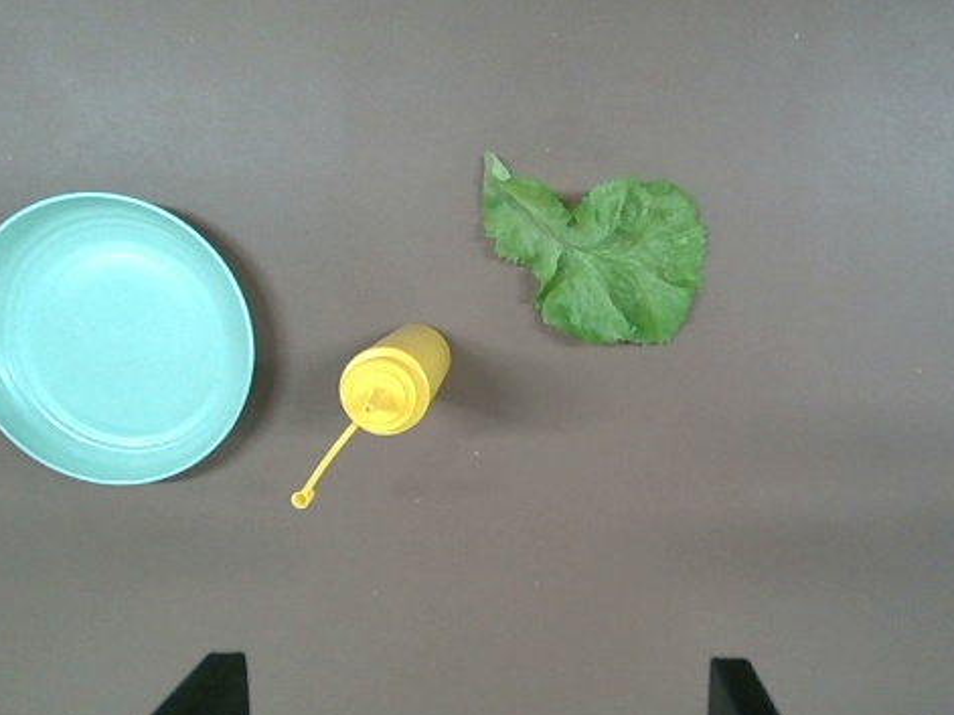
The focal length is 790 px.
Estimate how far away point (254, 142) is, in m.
0.523
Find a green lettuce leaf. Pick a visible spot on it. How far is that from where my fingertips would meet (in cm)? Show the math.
Where the fingertips would meet: pixel (486, 675), depth ~ 16.4 cm
Green lettuce leaf: pixel (616, 260), depth ~ 53.1 cm
Forward = object depth - fingertip depth = 53.1 - 16.4 = 36.7 cm
Right of the fingertips ~ 6.4 cm
Down from the fingertips ~ -14.7 cm
Distance = sqrt(forward**2 + right**2 + down**2) = sqrt(36.7**2 + 6.4**2 + (-14.7)**2) = 40.0 cm
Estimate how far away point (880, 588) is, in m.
0.585
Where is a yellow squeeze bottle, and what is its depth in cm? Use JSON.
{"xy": [391, 381], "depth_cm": 40.0}
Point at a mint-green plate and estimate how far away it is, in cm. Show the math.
Location: (102, 321)
Edges: (7, 437), (203, 240)
Size in the image = sqrt((203 - 7)**2 + (437 - 240)**2) = 278 px
Physical size ~ 19.6 cm
Distance = focal length * physical size / size in the image = 790 * 19.6 / 278 = 55.7 cm
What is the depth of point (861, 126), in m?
0.522
